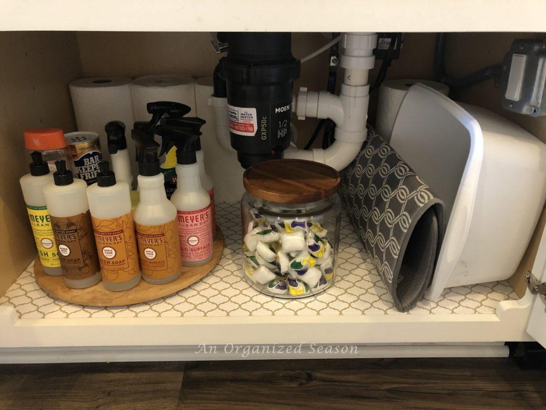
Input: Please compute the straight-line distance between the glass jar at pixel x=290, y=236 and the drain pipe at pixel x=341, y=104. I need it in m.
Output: approximately 0.306 meters
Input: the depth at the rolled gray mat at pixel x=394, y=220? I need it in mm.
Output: approximately 1057 millimeters
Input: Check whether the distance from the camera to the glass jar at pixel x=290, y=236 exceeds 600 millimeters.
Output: yes
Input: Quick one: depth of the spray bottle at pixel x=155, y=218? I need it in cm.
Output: approximately 104.1 centimeters
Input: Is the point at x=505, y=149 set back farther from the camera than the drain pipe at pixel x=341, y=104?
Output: no
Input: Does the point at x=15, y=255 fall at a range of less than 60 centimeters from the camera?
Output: no
